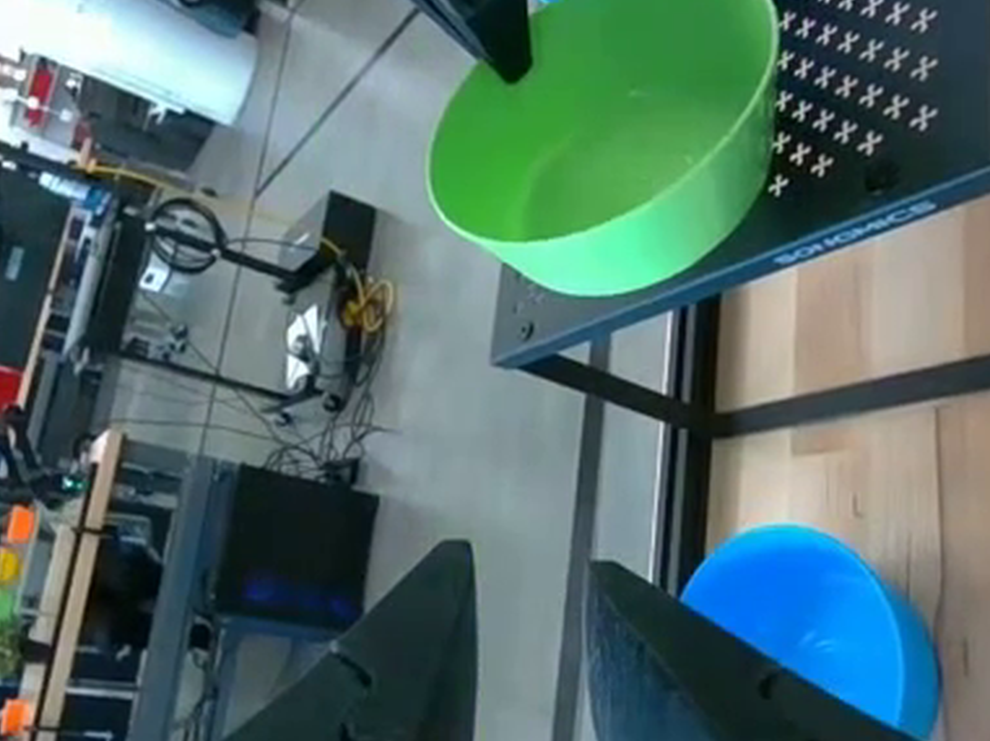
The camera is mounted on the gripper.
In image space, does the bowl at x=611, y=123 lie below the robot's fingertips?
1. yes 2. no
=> 2
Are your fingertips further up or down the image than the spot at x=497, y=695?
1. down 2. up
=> 2
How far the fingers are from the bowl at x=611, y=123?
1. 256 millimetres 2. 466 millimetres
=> 1
